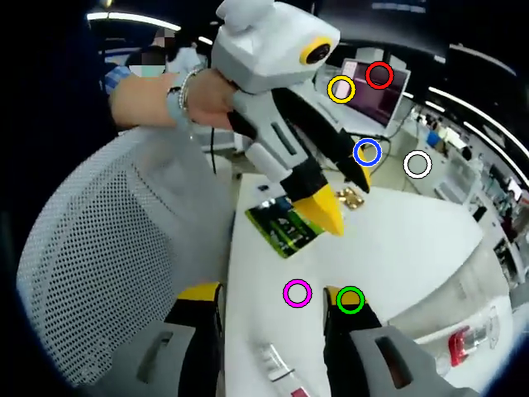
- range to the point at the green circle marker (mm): 81
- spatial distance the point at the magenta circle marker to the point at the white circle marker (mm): 2821
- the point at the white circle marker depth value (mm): 1938
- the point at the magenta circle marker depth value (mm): 209
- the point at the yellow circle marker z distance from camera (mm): 583
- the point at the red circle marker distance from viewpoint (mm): 386
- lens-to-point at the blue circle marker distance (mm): 2704
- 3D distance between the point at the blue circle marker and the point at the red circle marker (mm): 2699
